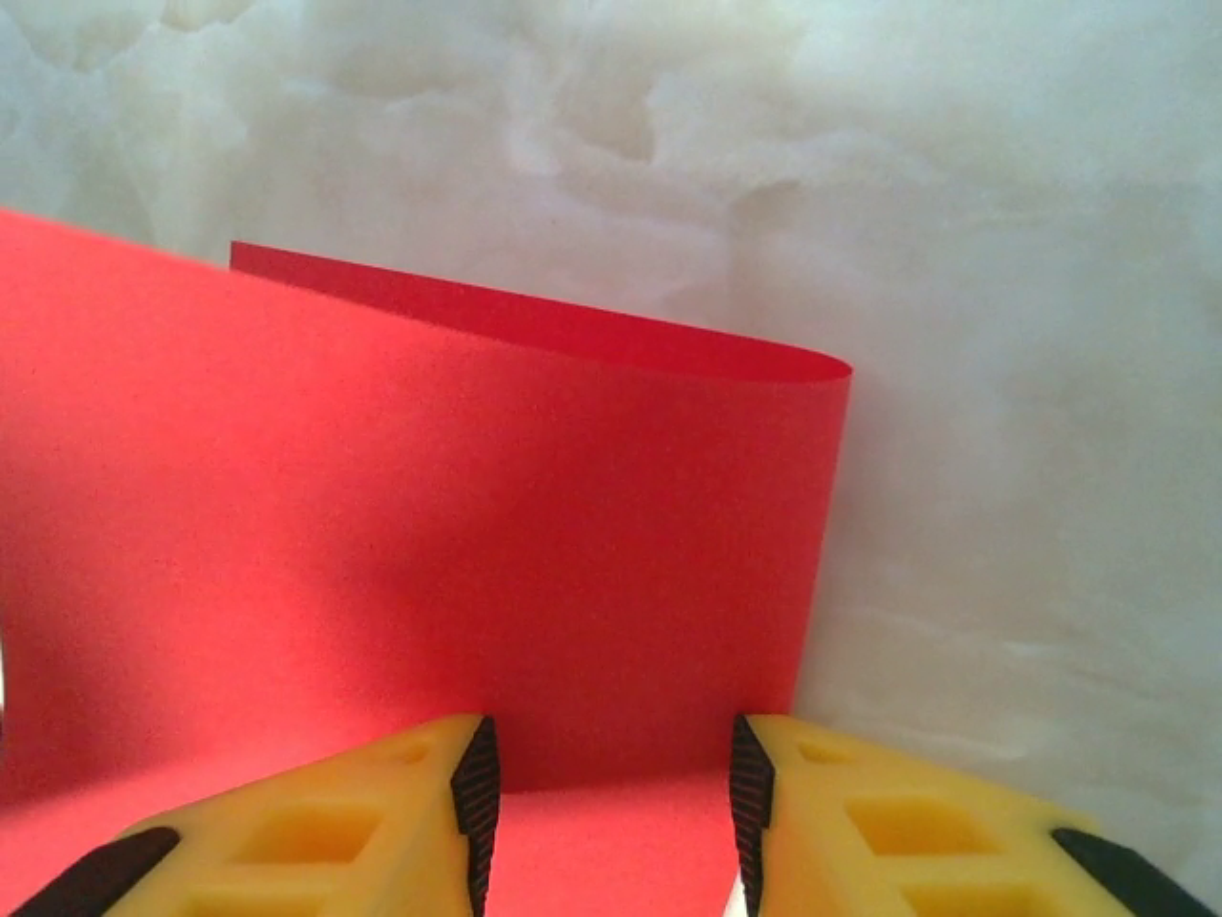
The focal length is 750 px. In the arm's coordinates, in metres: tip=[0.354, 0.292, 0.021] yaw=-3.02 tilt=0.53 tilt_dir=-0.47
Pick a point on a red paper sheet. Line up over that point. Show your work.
Red paper sheet: at (312, 524)
Spot straight below the gripper: (616, 750)
Offset right in the picture ≈ -0.031 m
Offset up in the picture ≈ 0.029 m
Picture right, in the arm's axes = (cos(yaw), sin(yaw)) = (cos(-3.02), sin(-3.02)) = (-0.993, -0.121)
Picture up, in the arm's axes = (-sin(yaw), cos(yaw)) = (0.121, -0.993)
Move = offset right * picture right + offset up * picture up = -0.031 * (-0.993, -0.121) + 0.029 * (0.121, -0.993) = (0.034, -0.025) m
New position = tip + move = (0.354, 0.292) + (0.034, -0.025) = (0.388, 0.267) m
Length of the move = sqrt(0.034^2 + (-0.025)^2) = 0.042 m
Already lined up (within 0.02 m)? 0.042 >= 0.02, so no
